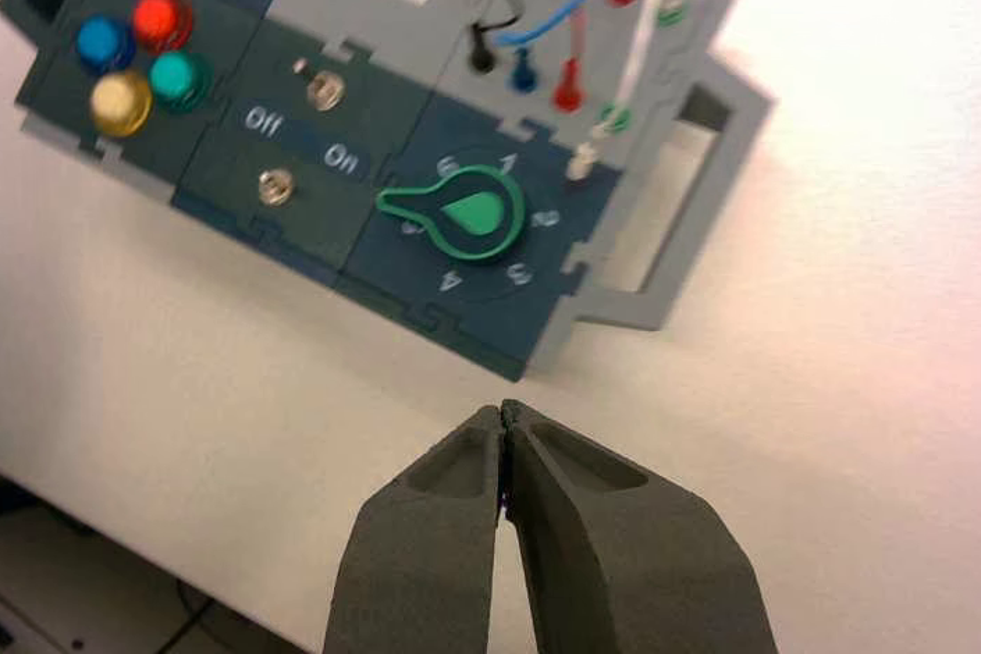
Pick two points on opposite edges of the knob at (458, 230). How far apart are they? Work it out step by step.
Real size: about 3.7 cm
Edge pixels: (444, 180), (466, 259)
Apparent size = sqrt((466 - 444)^2 + (259 - 180)^2) = 82 px
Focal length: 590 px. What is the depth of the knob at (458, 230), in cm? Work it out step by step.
Distance from the camera = focal length * real size / apparent size = 590 * 3.7 / 82 = 26.6 cm
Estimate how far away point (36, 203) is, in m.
0.411
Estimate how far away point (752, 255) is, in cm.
34.7
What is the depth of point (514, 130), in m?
0.282
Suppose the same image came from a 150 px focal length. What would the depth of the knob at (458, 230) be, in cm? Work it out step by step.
Distance from the camera = focal length * real size / apparent size = 150 * 3.7 / 82 = 6.8 cm
